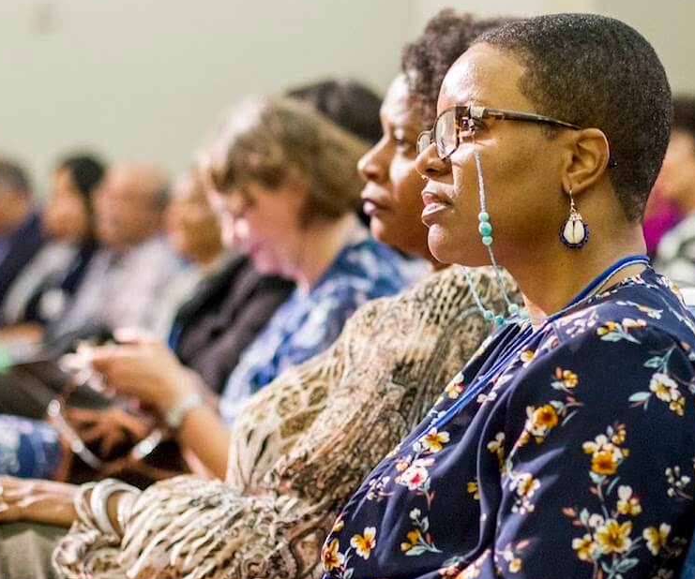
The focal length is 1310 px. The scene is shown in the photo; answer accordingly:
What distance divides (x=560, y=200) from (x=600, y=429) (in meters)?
0.29

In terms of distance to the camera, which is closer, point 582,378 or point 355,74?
point 582,378

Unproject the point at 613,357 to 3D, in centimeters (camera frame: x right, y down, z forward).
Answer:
(24, 6, 120)

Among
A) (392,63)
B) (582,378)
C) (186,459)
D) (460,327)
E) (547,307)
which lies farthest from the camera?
(392,63)

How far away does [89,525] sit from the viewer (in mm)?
1880

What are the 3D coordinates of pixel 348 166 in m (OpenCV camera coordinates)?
(0.00, -0.25, 2.68)

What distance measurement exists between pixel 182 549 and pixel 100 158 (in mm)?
5562

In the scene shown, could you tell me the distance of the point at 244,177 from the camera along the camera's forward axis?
8.98ft

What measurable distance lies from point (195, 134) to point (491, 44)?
20.9ft

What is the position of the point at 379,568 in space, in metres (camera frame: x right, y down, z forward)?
(0.03, 0.28, 1.33)

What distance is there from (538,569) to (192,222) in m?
3.33

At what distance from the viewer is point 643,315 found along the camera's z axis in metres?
1.24

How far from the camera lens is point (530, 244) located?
54.7 inches

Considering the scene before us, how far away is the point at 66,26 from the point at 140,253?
255 centimetres

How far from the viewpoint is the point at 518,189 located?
53.9 inches

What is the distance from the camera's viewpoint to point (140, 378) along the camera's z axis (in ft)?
8.06

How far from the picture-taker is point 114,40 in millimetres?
7693

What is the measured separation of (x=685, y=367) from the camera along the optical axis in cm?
121

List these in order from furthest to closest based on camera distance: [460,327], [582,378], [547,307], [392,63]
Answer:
[392,63], [460,327], [547,307], [582,378]

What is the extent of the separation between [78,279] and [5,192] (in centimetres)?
126

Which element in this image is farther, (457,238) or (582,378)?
(457,238)

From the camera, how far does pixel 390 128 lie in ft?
6.52

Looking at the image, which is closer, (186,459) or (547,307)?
(547,307)
